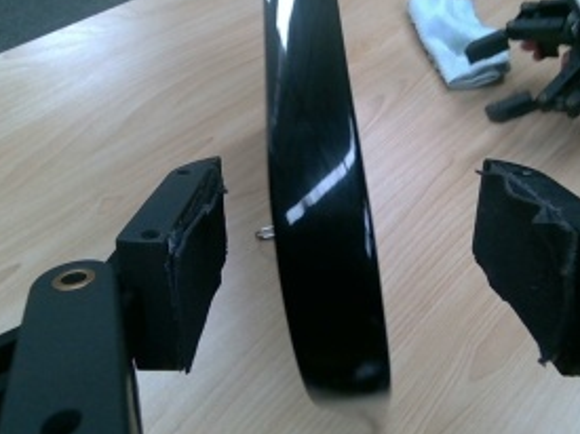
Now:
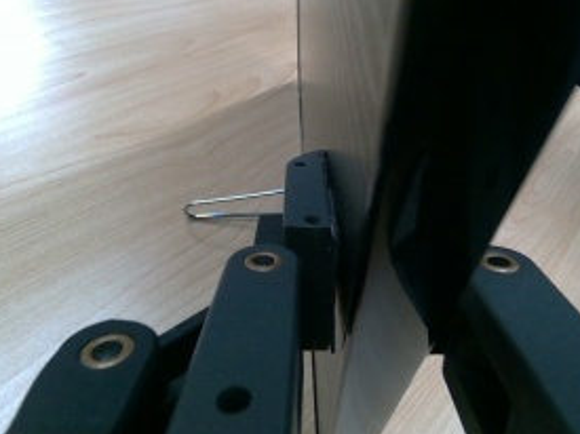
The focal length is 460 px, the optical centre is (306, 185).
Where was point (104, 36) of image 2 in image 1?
[221, 97]
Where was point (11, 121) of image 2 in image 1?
hidden
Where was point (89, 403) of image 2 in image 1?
on the gripper
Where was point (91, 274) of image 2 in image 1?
[245, 317]
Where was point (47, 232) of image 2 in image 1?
hidden
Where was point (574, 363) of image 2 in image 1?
on the gripper
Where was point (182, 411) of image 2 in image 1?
on the gripper
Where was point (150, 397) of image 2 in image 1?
on the gripper
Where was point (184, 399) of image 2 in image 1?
on the gripper
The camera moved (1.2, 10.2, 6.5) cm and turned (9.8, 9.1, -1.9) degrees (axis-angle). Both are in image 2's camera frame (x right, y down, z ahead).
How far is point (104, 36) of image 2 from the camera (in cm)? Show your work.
In image 1: (221, 97)
Lens distortion: small
Corrected for the turn = (221, 97) rotated by (-9.8, -9.1, 1.9) degrees = (147, 171)
Parallax in y = 171 - 36 = 135 px
Pixels from centre = 171 - 185 = -14 px
Depth = (focal length · move down - pixels from centre · move ahead) / parallax = (460 · 10.2 - (-14) · 6.5) / 135 = (4692 - (-91)) / 135 = 4783 / 135 = 35.4 cm
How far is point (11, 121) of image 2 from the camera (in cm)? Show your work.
In image 1: hidden, so can't triangulate
Estimated depth ≈ 27.7 cm
